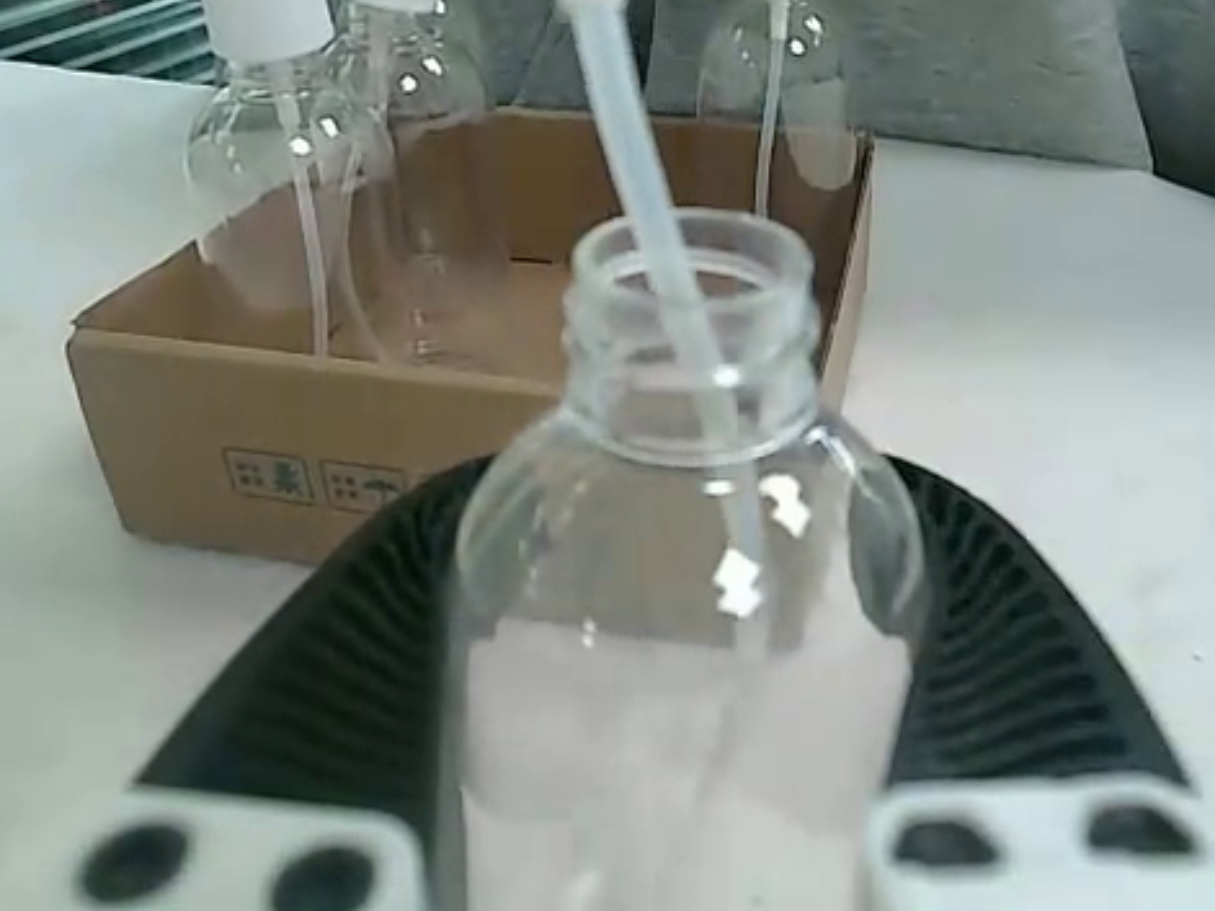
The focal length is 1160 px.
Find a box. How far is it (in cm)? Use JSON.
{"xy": [264, 452], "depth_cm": 25.5}
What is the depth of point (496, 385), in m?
0.232
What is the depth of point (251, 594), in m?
0.263
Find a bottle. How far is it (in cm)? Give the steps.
Position in the image: (671, 600)
Edge pixels: (458, 551), (923, 581)
Span in pixels = √((923 − 458)² + (581 − 551)²) = 466 px
Actual span ≈ 4.5 cm
Depth = focal length × actual span ÷ span in pixels = 1160 × 4.5 ÷ 466 = 11.2 cm
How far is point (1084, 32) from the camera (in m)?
0.460
